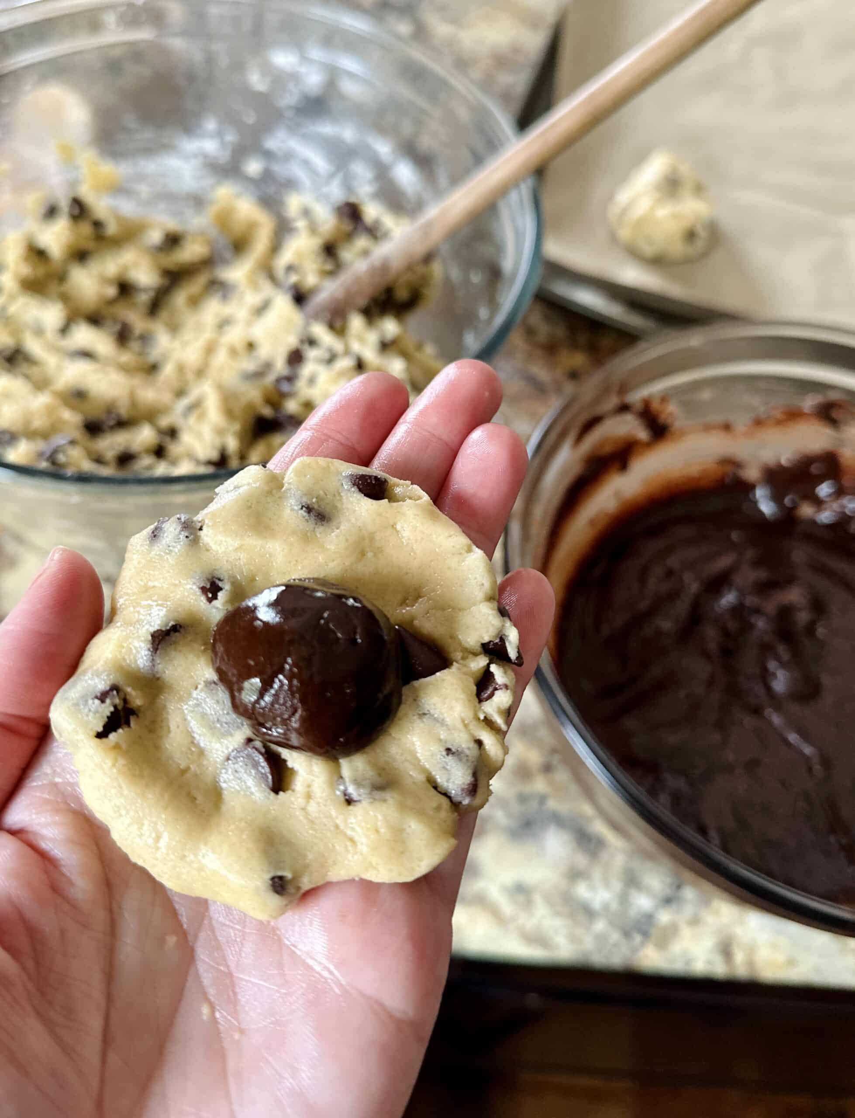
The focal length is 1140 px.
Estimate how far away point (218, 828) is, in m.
0.191
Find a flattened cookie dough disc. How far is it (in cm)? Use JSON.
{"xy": [219, 757], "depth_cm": 19.6}
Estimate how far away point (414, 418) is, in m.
0.242
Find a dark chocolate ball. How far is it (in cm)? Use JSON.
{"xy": [311, 667], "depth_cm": 18.0}
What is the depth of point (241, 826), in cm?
19.1
